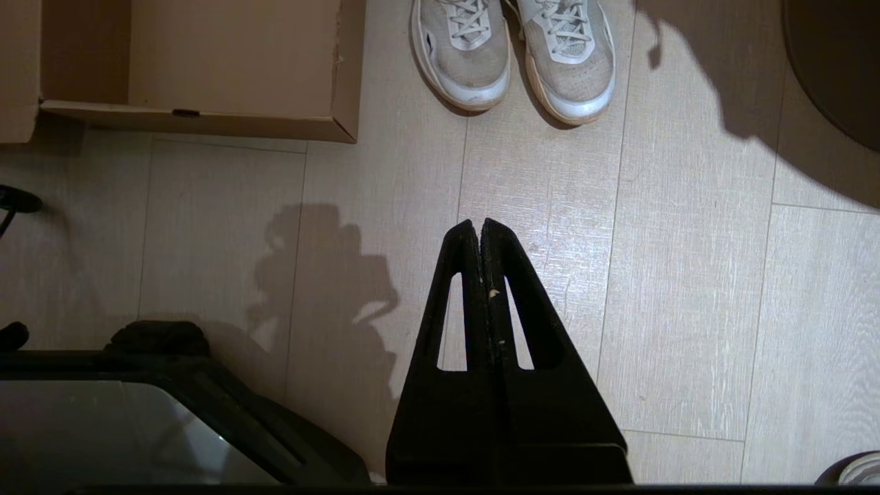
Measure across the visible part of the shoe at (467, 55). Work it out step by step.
Actual span ≈ 11.7 cm
Opposite edges: (416, 55), (510, 55)
Apparent span = 510 - 416 = 94 px
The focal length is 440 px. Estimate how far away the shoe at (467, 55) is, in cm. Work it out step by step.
Distance from the camera = focal length × actual span / apparent span = 440 × 11.7 / 94 = 54.8 cm
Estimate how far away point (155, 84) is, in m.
0.577
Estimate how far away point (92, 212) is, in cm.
58.5
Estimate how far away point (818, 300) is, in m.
0.579
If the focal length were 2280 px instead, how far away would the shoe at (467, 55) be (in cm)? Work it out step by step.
Distance from the camera = focal length × actual span / apparent span = 2280 × 11.7 / 94 = 283.8 cm
